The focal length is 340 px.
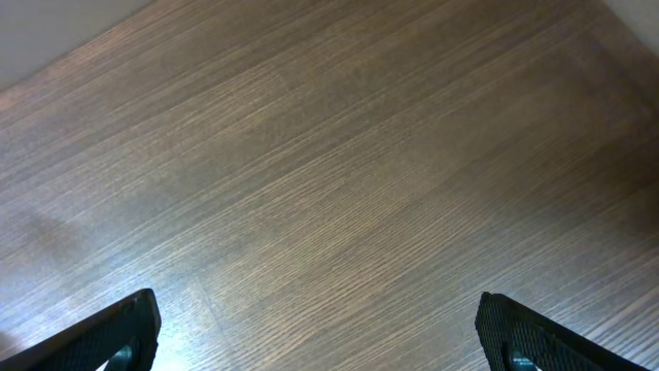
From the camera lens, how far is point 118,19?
1.183 feet

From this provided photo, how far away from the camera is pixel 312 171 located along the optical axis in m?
0.319

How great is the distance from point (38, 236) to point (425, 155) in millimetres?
384

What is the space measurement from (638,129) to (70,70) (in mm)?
572

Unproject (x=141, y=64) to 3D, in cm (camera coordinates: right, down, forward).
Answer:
(-19.6, -12.7, 35.1)

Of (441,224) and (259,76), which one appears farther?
(259,76)

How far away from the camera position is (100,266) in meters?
0.315

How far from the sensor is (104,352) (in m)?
0.071

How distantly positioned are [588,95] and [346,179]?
246 millimetres

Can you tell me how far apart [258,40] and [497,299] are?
337 mm

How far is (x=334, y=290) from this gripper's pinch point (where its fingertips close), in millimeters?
212

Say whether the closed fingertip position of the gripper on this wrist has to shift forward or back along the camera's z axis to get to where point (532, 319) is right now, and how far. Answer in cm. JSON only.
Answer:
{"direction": "back", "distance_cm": 2.1}

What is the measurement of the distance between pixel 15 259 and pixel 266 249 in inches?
9.69

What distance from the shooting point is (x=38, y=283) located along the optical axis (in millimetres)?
315

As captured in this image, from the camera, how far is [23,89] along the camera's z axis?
355 millimetres

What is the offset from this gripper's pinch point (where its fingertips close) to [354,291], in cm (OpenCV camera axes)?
(2.5, 6.0, 20.2)

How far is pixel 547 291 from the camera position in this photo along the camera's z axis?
288 mm

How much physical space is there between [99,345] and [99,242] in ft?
0.996

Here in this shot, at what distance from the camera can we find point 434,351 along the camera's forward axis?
0.933 feet

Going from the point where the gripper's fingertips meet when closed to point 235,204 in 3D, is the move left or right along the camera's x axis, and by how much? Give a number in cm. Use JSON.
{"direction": "left", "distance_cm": 8.6}

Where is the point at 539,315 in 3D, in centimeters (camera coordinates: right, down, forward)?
(4.8, 3.0, 7.5)

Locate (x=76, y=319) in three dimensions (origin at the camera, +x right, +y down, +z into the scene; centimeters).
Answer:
(-23.2, 12.6, 30.7)

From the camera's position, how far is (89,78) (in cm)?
35.2

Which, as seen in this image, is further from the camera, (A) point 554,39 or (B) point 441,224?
(A) point 554,39

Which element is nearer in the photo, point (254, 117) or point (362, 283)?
point (362, 283)
